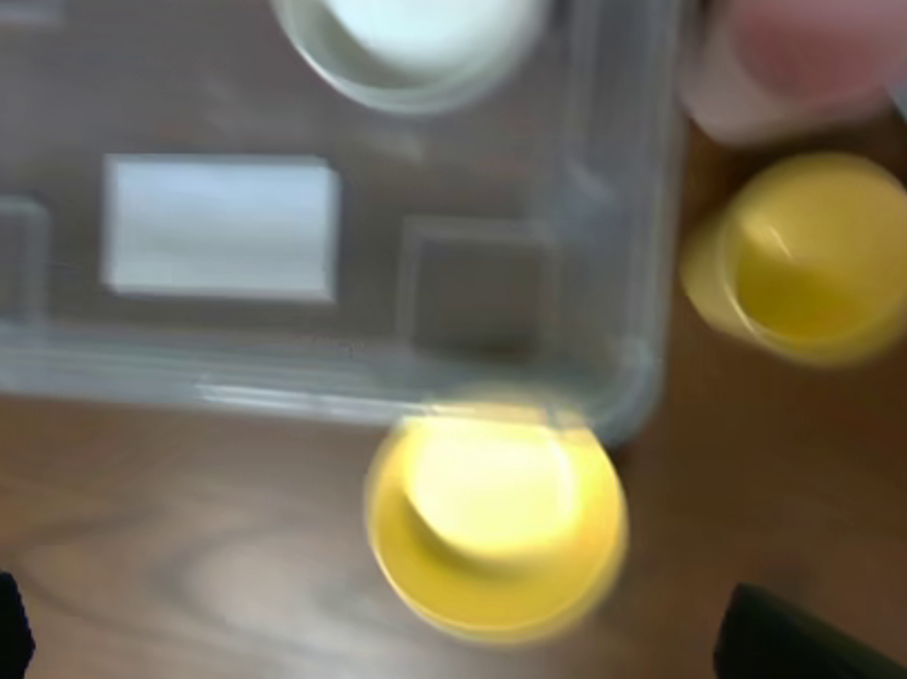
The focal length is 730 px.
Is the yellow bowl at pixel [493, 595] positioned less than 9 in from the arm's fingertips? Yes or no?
no

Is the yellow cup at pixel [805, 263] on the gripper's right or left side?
Right, I think.

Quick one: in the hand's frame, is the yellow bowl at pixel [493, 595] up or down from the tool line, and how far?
You'd move 18.8 cm down.

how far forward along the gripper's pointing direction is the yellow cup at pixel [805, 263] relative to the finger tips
25.2 cm or so.

